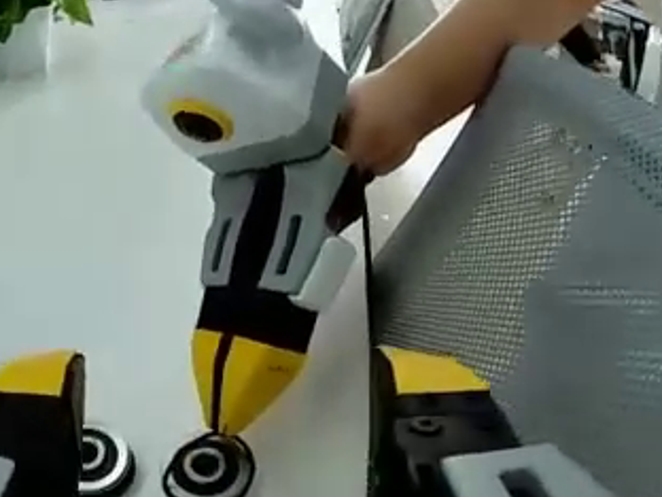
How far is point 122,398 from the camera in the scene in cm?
22.8

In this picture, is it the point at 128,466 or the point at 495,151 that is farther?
the point at 495,151

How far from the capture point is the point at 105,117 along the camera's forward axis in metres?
0.519

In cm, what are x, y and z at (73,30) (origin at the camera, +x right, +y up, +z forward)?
(-68.7, 56.9, 95.3)

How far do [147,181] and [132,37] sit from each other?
0.698 metres

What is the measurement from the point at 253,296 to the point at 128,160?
32.3 centimetres

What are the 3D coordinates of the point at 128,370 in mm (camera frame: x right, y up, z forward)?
(-116, -78, 244)

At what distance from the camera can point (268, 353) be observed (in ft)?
0.592

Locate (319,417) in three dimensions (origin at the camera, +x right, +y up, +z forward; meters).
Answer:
(-0.003, -0.095, 0.240)

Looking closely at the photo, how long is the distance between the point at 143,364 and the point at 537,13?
336mm

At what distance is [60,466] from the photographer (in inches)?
2.57

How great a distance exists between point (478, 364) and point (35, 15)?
82.8cm

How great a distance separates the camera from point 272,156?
0.647ft

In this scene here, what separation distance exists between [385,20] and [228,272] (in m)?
0.759

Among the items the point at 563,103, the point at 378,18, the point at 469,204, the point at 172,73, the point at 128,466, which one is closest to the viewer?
the point at 172,73

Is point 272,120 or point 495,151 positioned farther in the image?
point 495,151

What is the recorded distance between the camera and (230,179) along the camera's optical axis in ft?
0.744

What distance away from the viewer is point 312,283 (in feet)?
0.597

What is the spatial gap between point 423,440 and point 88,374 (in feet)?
0.738

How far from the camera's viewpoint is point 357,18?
2.664 ft

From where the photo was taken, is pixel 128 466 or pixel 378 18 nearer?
pixel 128 466

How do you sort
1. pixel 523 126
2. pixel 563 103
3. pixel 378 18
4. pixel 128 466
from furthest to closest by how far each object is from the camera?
pixel 378 18 > pixel 523 126 > pixel 563 103 > pixel 128 466

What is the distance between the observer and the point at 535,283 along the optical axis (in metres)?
0.210
